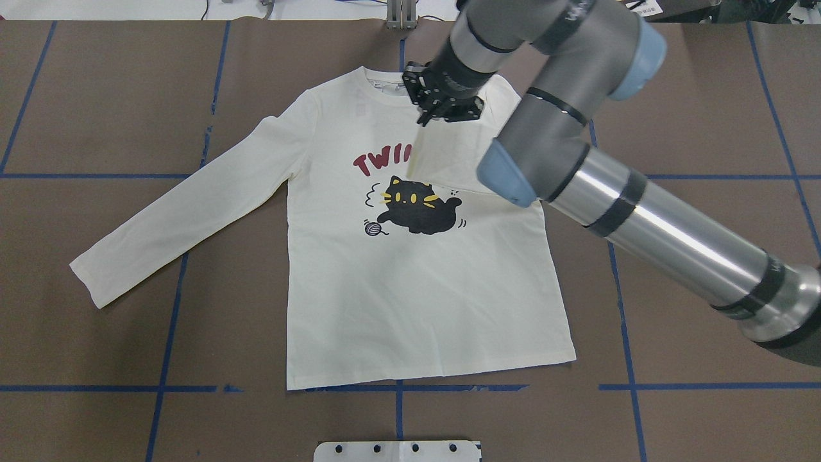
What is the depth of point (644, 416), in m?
0.748
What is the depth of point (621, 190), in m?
0.461
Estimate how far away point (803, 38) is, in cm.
103.5
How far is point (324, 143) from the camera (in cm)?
91.9
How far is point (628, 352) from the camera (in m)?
0.787
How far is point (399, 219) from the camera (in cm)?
86.2
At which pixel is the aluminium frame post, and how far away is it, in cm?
(400, 14), 99.1 cm
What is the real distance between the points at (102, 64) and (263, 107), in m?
0.379
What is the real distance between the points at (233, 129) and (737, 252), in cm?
88.3
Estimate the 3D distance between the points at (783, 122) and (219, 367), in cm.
122.4
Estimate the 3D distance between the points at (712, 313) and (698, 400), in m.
0.159
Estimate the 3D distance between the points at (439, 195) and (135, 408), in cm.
64.3
